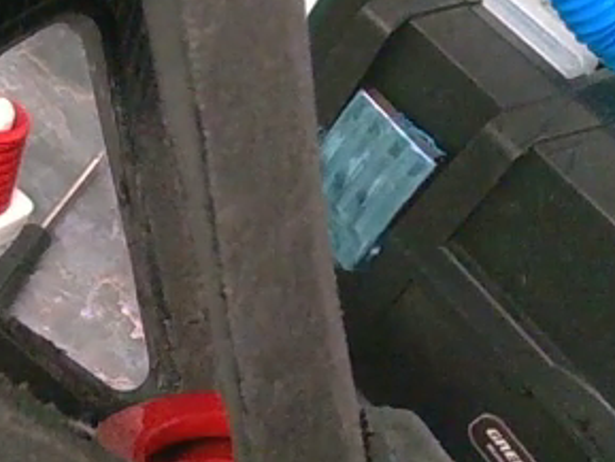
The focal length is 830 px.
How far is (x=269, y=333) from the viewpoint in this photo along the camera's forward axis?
64mm

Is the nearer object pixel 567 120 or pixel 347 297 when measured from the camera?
pixel 567 120

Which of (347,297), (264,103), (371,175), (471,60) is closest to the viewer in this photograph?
(264,103)

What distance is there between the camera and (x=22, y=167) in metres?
0.411

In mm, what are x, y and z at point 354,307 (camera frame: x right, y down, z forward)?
(20, 35, 388)

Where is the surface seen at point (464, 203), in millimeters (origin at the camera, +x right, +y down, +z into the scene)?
(58, -11, 320)

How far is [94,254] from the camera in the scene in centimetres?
39.7

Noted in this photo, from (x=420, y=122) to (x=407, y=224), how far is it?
41 millimetres

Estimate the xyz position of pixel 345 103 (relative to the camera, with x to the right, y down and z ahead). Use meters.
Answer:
(0.015, -0.052, 0.341)

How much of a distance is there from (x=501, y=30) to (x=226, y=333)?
287 millimetres

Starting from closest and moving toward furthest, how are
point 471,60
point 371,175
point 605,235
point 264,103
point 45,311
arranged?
point 264,103
point 605,235
point 471,60
point 371,175
point 45,311

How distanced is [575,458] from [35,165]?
0.281 metres

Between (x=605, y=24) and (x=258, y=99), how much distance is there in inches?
10.90

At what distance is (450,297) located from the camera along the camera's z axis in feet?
1.095

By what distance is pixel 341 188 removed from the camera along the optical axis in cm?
35.2

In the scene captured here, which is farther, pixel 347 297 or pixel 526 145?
pixel 347 297

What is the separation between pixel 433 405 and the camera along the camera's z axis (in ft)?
1.233

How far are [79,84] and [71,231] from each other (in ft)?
0.364

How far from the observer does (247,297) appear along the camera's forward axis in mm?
62

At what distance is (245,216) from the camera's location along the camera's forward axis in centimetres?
5.9

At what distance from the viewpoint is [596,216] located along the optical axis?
0.960 ft

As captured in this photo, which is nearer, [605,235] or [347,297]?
[605,235]

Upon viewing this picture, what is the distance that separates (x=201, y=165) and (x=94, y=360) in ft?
1.054
